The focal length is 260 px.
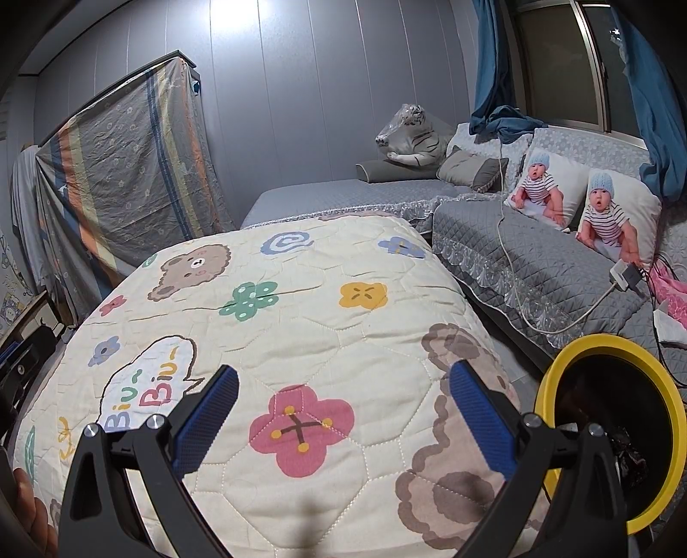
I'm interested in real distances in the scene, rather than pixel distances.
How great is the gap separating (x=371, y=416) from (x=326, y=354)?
0.278ft

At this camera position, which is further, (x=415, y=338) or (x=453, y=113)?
(x=453, y=113)

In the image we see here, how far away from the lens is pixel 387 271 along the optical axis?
36.4 cm

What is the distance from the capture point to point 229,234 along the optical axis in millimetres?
651

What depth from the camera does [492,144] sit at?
1354 millimetres

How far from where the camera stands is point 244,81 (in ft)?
4.673

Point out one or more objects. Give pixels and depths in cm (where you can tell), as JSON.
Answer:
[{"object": "yellow-rimmed bin", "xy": [553, 378], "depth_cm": 20.3}, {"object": "adapter", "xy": [625, 275]}, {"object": "grey sofa", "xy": [537, 257], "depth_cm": 63.9}, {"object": "white cable", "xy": [511, 265]}]

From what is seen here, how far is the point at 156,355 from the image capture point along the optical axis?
27.7 centimetres

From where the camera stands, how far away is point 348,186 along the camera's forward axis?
169.6cm

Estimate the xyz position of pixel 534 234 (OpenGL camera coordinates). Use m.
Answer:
(0.701, 0.213, -0.767)

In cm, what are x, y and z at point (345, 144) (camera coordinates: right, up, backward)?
(1.7, 117.2, -186.2)

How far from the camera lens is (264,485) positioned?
0.142 m

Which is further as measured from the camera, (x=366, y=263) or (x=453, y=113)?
(x=453, y=113)

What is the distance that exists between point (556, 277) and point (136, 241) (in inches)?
84.51

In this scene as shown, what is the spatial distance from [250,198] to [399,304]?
1983 mm

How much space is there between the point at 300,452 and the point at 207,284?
360mm

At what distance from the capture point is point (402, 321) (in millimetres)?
272

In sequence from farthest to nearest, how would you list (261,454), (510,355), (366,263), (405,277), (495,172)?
(495,172) > (510,355) > (366,263) > (405,277) > (261,454)
